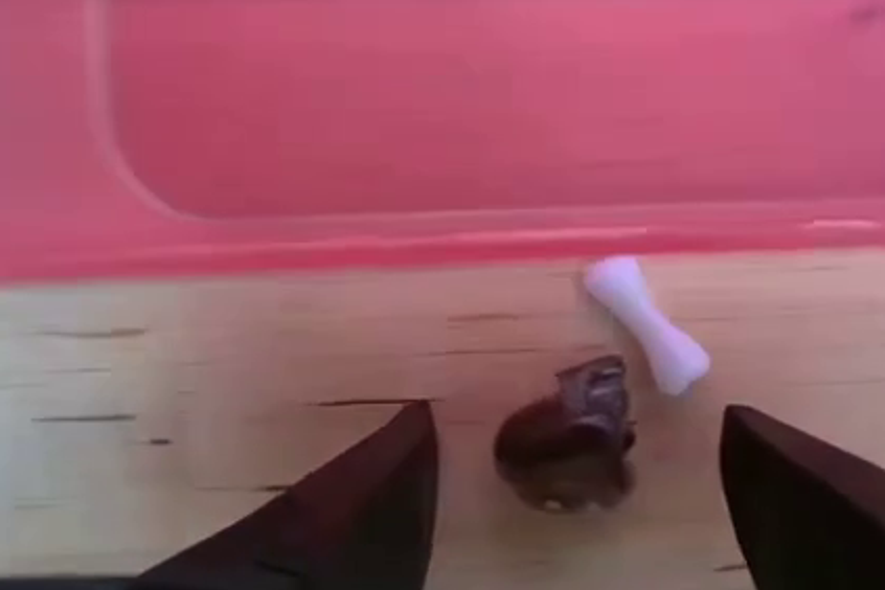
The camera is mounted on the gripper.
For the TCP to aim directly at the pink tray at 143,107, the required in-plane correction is 6.8 centimetres to the left and 5.0 centimetres up.
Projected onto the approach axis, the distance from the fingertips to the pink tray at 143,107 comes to 1.0 centimetres.
